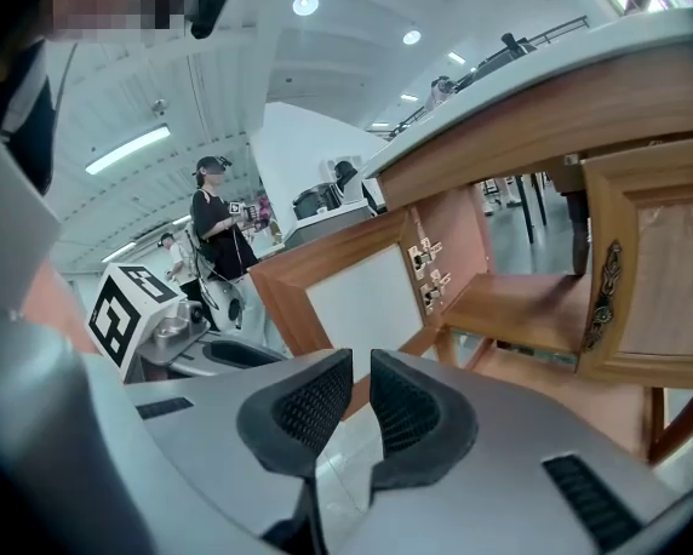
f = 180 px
**Question:** Is the separation between the point at x=287, y=313 and the camera under 42 centimetres? Yes or no?
**Answer:** Yes.

**Question:** In this image, is the point at x=387, y=239 over 10 centimetres away from the camera? Yes or no?
**Answer:** Yes.

**Question:** Could you estimate how far the point at x=333, y=251 is from the camera? Roughly is fine. Don't use digits.
**Answer:** Twenty-five centimetres.

**Question:** From this vantage point, how far off is the point at x=493, y=356? Roughly is fine. Don't use digits.
**Answer:** Forty-eight centimetres.

**Question:** What's the distance from my viewpoint to the point at x=327, y=244? Roughly is fine. Don't use digits.
**Answer:** Twenty-five centimetres.

**Question:** Of the point at x=463, y=103 and the point at x=342, y=169, which has the smaller depth?
**Answer:** The point at x=463, y=103.

